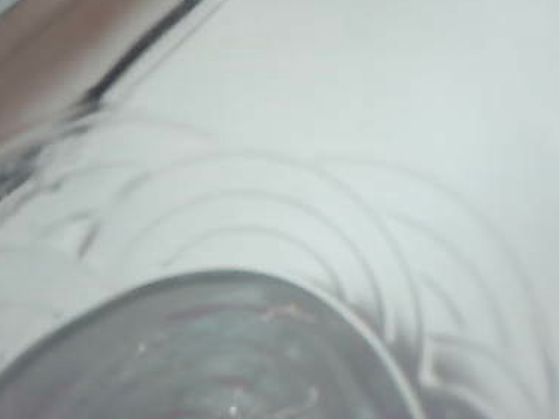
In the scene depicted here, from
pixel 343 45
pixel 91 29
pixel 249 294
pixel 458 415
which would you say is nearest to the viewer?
pixel 458 415

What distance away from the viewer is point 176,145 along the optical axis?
0.333 metres

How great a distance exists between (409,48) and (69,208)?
182 mm

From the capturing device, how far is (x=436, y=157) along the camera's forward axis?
0.925 ft

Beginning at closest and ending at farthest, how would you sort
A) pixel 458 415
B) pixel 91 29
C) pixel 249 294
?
pixel 458 415 → pixel 249 294 → pixel 91 29

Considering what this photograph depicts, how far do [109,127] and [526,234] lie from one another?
0.218 metres

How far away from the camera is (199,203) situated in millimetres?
305

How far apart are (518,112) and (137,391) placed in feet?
0.622

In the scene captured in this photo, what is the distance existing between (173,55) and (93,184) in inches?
3.71

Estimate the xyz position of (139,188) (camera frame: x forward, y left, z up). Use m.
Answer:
(0.322, 0.067, 0.010)

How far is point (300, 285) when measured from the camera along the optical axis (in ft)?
0.880

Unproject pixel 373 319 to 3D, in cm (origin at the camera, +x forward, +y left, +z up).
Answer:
(25.0, -3.5, -4.1)

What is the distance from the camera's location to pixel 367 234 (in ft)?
0.877

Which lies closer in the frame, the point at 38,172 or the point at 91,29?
the point at 38,172

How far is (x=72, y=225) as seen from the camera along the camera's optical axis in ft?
1.045

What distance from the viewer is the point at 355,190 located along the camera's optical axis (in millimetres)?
283

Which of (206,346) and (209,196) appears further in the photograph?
(209,196)

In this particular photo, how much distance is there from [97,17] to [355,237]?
0.844 feet

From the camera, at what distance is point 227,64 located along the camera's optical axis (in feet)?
1.190

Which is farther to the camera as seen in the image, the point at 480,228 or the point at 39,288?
the point at 39,288

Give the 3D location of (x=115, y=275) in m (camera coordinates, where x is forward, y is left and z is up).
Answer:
(0.293, 0.071, -0.028)

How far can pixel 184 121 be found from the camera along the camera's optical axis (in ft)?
1.125

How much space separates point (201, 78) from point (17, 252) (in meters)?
0.129
